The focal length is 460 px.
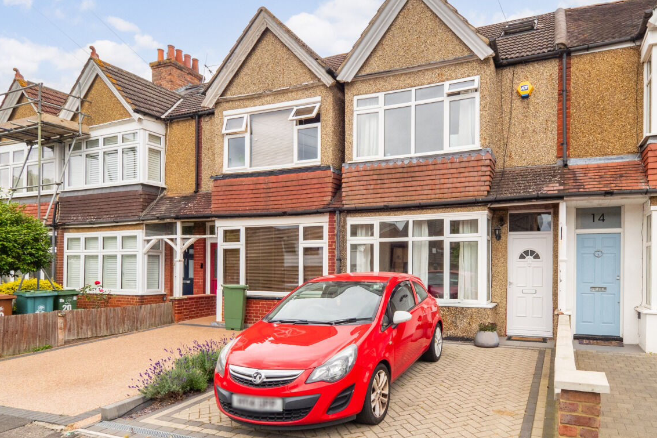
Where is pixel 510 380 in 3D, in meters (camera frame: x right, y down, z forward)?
(2.53, 2.24, 6.27)

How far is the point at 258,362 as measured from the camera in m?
4.57

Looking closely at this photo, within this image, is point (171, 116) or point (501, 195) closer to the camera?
point (501, 195)

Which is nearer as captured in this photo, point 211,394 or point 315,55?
point 211,394

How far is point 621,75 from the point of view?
27.8 ft

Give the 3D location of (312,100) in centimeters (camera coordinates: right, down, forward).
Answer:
(-37, -280, 1083)

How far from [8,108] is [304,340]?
48.0ft

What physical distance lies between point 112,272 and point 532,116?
40.2ft

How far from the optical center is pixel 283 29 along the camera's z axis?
36.9 ft

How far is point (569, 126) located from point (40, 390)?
10009 mm

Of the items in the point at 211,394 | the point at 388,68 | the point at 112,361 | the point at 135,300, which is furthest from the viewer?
the point at 135,300

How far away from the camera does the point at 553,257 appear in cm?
878

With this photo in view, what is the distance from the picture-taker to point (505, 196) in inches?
336

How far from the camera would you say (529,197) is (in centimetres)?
834

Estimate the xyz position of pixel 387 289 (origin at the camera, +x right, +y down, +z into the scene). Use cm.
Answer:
(76, 90, 582)

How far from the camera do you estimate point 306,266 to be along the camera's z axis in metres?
10.9

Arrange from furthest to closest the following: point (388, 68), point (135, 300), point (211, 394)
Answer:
1. point (135, 300)
2. point (388, 68)
3. point (211, 394)

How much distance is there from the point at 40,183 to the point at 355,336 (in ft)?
43.8

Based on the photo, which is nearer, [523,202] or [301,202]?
[523,202]

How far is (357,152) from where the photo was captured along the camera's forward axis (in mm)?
10330

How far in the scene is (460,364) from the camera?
717 centimetres

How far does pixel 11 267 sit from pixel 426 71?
33.9 feet

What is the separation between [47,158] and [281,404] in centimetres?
1494
